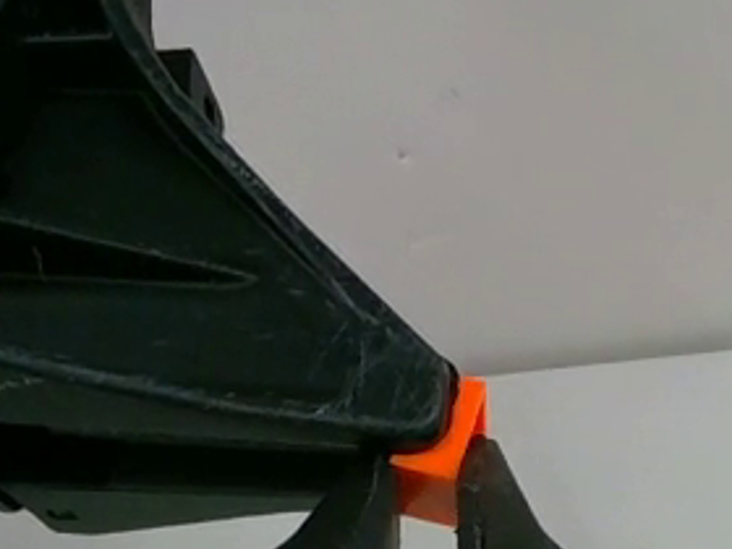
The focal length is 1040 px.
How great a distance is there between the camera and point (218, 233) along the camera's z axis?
0.158 meters

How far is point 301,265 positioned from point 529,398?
572 mm

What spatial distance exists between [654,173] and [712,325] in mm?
139

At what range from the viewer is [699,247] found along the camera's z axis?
723 mm

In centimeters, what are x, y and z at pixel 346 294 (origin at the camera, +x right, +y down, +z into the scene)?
(-0.3, 0.3, 14.9)

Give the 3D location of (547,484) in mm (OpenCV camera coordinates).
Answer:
(111, 129, 620)

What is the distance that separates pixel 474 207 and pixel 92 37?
528 millimetres

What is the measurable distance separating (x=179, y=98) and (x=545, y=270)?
57.1cm

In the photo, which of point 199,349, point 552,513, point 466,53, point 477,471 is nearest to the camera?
point 477,471

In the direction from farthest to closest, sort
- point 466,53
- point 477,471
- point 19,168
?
point 466,53, point 19,168, point 477,471

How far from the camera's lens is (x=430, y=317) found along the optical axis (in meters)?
0.723

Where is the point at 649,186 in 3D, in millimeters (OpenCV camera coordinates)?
(194, -60, 696)

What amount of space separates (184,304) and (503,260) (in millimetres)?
570

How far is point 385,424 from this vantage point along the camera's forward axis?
0.453 feet

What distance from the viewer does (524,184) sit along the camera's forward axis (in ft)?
2.243

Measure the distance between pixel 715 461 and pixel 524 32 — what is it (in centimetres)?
29.4

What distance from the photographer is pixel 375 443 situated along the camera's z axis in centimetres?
14.1

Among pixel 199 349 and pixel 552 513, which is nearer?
pixel 199 349

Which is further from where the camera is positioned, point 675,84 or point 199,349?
point 675,84

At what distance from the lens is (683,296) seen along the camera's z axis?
741 mm

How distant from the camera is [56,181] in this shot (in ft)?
0.552

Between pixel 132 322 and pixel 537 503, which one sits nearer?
pixel 132 322

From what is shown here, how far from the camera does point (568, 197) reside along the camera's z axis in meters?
0.692
